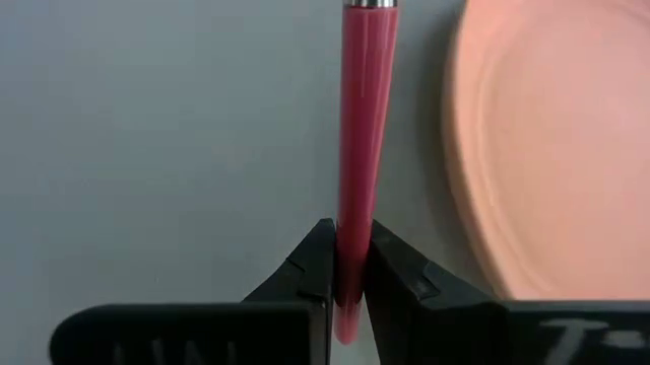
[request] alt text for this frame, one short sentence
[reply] A black gripper holds a dark pink handle over a grey surface beside a light pink plate.
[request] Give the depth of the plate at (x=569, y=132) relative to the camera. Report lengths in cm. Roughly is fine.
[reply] 17 cm
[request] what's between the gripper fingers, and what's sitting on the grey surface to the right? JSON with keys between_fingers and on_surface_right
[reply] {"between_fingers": "dark pink handle with a metallic end", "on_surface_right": "light pink plate"}
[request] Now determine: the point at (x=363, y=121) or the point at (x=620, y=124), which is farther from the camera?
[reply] the point at (x=620, y=124)
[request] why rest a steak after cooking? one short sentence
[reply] Resting lets the juices settle so less runs out when you cut it.
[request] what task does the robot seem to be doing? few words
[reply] picking up or placing a pink-handled utensil by a plate
